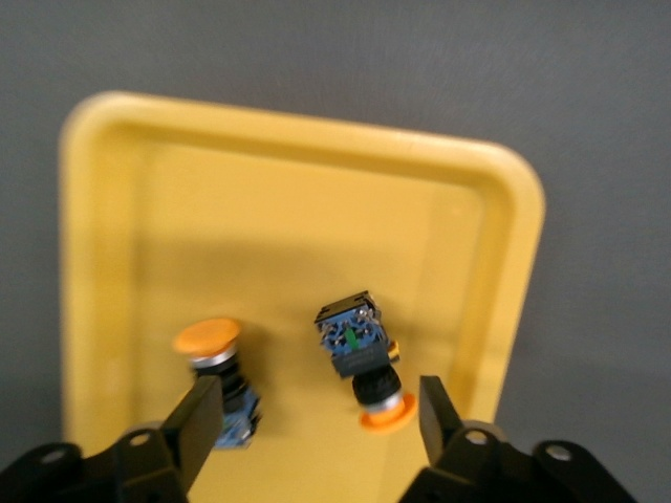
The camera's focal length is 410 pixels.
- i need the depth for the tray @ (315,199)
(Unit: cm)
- 25.0 cm, roughly.
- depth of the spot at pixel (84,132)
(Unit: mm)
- Roughly 223 mm.
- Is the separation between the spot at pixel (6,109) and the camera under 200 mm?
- no
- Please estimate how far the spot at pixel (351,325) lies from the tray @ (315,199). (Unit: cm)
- approx 7.9 cm
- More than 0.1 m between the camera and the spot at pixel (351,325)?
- yes
